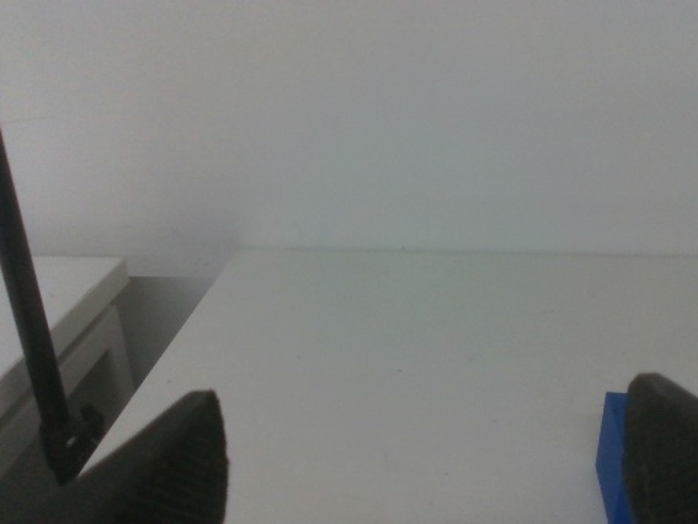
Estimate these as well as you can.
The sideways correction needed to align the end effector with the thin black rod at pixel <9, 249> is 10.1 inches to the left.
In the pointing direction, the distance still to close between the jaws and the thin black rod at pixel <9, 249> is 11.6 inches.
